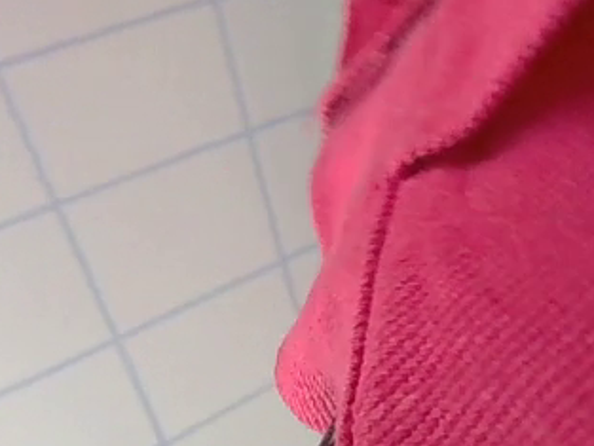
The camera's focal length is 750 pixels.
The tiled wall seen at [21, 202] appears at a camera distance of 13.0 in.
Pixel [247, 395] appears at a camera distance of 15.9 in.
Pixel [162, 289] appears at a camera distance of 14.5 in.
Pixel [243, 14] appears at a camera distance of 13.9 in.
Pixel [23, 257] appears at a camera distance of 13.2 in.
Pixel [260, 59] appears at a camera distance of 14.3 in.
